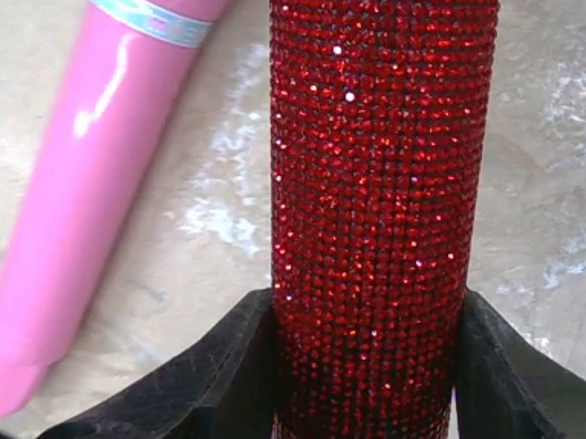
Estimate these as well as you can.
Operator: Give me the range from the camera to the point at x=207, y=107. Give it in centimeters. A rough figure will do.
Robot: Relative to the camera, the point at x=207, y=107 sits at a depth of 24cm.
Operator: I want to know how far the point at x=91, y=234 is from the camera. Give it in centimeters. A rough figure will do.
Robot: From the lens, the point at x=91, y=234 is about 23cm away.
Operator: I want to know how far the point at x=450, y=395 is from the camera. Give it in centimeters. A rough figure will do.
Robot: From the lens, the point at x=450, y=395 is about 13cm away.
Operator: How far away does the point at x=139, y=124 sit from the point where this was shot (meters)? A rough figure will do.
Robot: The depth of the point at x=139, y=124 is 0.22m.
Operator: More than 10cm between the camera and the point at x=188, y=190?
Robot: yes
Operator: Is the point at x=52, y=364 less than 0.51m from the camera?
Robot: yes
